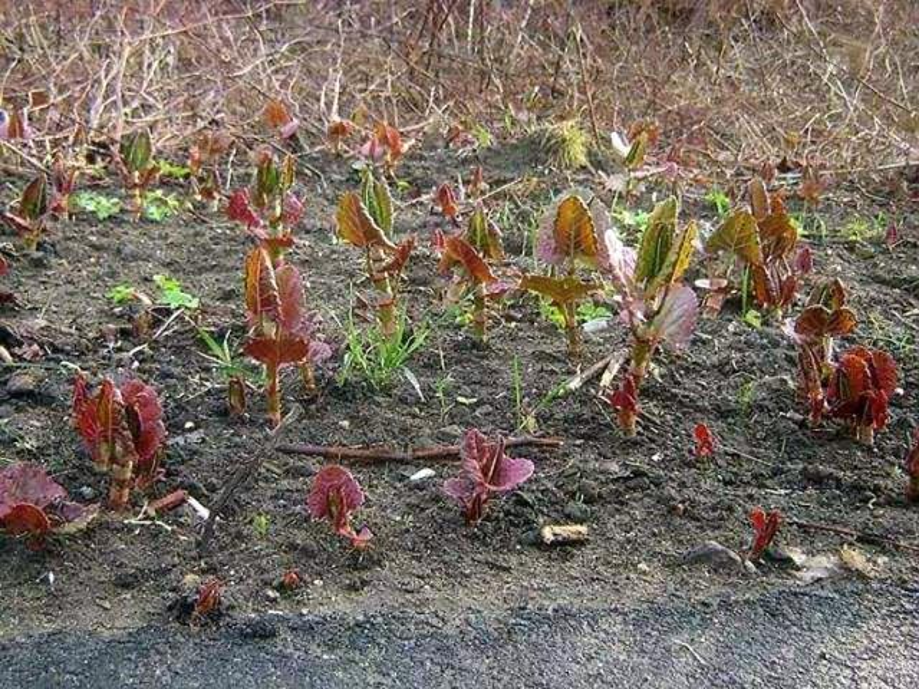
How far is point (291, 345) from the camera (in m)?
2.045
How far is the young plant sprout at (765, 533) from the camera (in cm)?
184.8
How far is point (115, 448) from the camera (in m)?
1.888
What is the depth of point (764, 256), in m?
2.699
